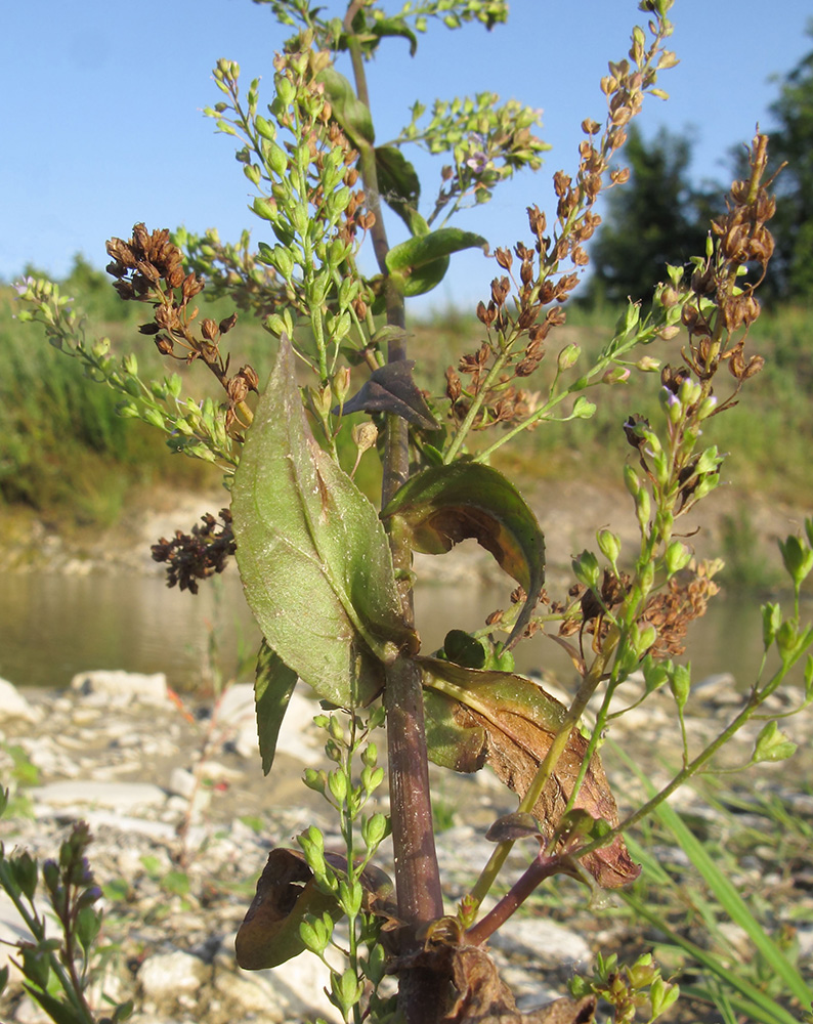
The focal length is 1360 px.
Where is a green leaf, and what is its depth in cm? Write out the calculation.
Pixel: (311, 551)
Endpoints: (284, 336), (357, 701)
Apparent span = sqrt((357 - 284)**2 + (701 - 336)**2) = 372 px
Real span ~ 7.2 cm
Distance = focal length * real span / apparent span = 1360 * 7.2 / 372 = 26.3 cm
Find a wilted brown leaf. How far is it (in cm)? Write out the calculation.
Pixel: (520, 750)
Endpoints: (422, 657), (639, 868)
Apparent span = sqrt((639 - 422)**2 + (868 - 657)**2) = 303 px
Real span ~ 6.1 cm
Distance = focal length * real span / apparent span = 1360 * 6.1 / 303 = 27.4 cm
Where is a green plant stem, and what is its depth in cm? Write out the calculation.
Pixel: (692, 765)
Endpoints: (575, 855), (788, 667)
Apparent span = sqrt((788 - 575)**2 + (855 - 667)**2) = 284 px
Real span ~ 4.9 cm
Distance = focal length * real span / apparent span = 1360 * 4.9 / 284 = 23.5 cm
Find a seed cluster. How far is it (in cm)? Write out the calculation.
Pixel: (174, 309)
Endpoints: (121, 240), (246, 424)
Apparent span = sqrt((246 - 121)**2 + (424 - 240)**2) = 222 px
Real span ~ 4.5 cm
Distance = focal length * real span / apparent span = 1360 * 4.5 / 222 = 27.6 cm
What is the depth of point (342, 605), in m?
0.269
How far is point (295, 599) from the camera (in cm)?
26.5
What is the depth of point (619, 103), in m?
0.291
